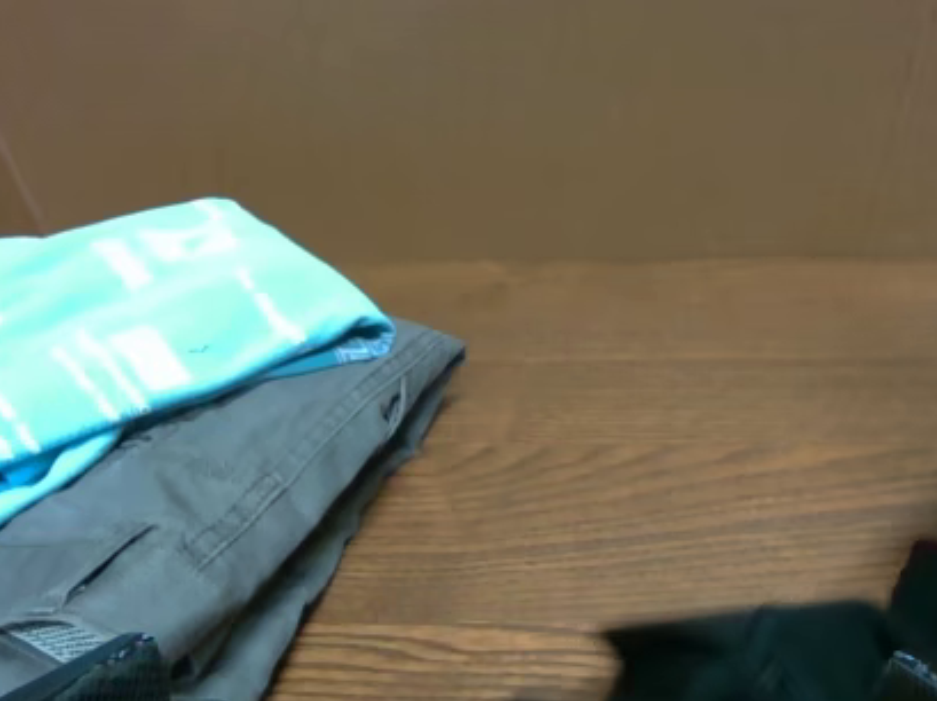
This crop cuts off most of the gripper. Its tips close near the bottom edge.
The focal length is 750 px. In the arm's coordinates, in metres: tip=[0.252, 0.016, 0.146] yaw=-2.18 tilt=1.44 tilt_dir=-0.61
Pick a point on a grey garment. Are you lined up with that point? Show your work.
Grey garment: at (182, 550)
Spot straight below the gripper: below the picture
Error right in the picture ≈ -0.114 m
Error up in the picture ≈ 0.116 m
Picture right, in the arm's axes = (cos(yaw), sin(yaw)) = (cos(-2.18), sin(-2.18)) = (-0.572, -0.820)
Picture up, in the arm's axes = (-sin(yaw), cos(yaw)) = (0.820, -0.572)
Move = error right × picture right + error up × picture up = -0.114 × (-0.572, -0.820) + 0.116 × (0.820, -0.572) = (0.160, 0.027) m
New position = tip + move = (0.252, 0.016) + (0.160, 0.027) = (0.412, 0.043) m
Length of the move = √(0.160² + 0.027²) = 0.162 m
Lined up (within 0.02 m)? 0.162 ≥ 0.02, so no
